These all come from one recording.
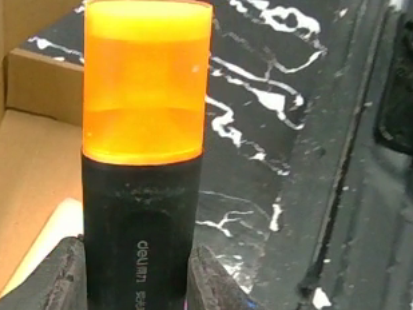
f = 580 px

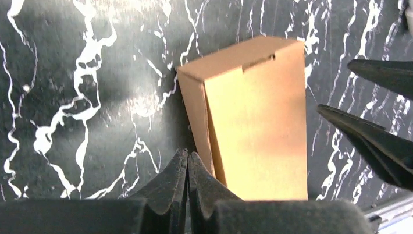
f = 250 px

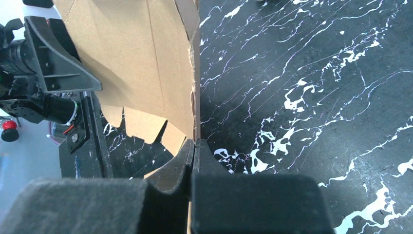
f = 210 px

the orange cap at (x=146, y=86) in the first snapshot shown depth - 5 in
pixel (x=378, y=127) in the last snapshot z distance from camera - 8 in
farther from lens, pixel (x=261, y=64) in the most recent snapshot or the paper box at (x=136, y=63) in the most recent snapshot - Pixel (x=261, y=64) in the most recent snapshot
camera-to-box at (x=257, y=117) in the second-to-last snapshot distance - 8 in
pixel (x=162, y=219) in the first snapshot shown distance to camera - 5 in
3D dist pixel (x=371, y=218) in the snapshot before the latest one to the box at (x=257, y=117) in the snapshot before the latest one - 20 in
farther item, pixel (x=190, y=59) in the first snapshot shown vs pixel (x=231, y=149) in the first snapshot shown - Pixel (x=231, y=149) in the first snapshot shown
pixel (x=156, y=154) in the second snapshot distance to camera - 9 in
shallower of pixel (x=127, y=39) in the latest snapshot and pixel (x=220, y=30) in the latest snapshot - Pixel (x=127, y=39) in the latest snapshot
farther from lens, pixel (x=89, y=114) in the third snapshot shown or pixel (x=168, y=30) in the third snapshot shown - Pixel (x=89, y=114) in the third snapshot shown
